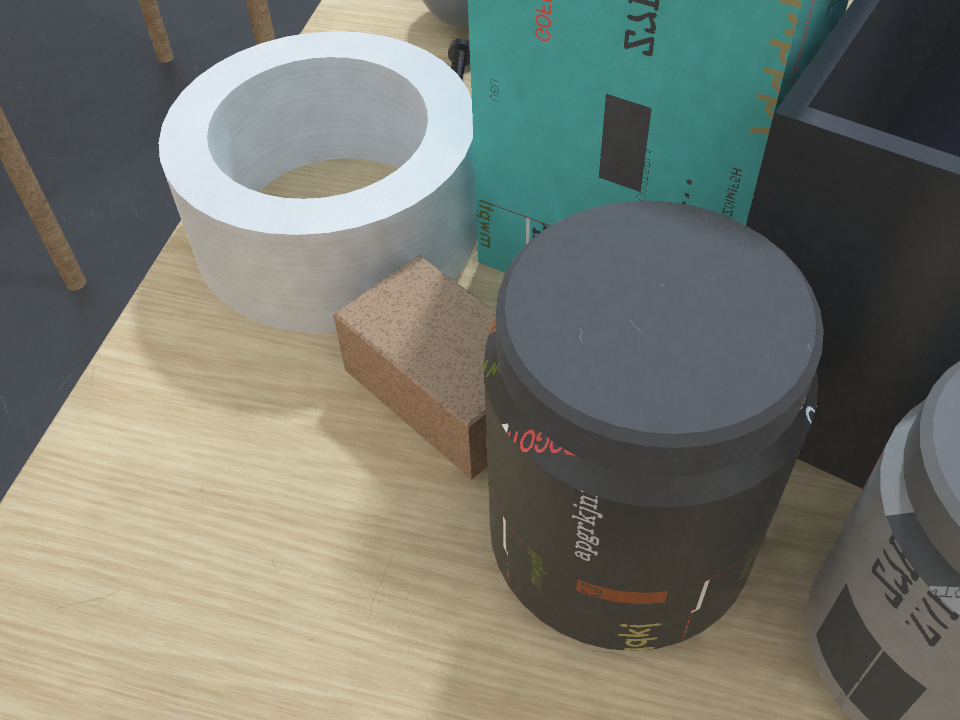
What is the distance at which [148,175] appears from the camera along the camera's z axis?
5.154ft

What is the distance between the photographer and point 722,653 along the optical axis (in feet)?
0.901

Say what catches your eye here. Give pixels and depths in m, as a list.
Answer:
- box [423, 357]: 0.303 m
- jar [643, 417]: 0.199 m

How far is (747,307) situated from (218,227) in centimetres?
17.8

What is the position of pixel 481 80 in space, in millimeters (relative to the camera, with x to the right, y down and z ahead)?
(0, -84, 302)

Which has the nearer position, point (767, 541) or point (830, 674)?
point (830, 674)

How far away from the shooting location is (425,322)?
31.1 centimetres

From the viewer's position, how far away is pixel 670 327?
21.3 centimetres

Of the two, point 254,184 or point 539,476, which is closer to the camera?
point 539,476

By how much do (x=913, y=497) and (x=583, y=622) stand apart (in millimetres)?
92

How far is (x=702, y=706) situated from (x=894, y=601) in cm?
7.0

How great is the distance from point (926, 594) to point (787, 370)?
0.054 m

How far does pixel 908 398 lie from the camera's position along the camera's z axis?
0.882 feet

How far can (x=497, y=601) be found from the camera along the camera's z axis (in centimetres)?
28.6

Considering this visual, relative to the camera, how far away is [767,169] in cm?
24.2

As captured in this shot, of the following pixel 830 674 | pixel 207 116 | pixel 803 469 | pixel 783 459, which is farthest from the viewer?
pixel 207 116

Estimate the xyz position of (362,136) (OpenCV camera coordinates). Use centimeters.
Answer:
(-4.6, -8.8, 39.6)

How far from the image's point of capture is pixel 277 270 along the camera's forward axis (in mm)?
326
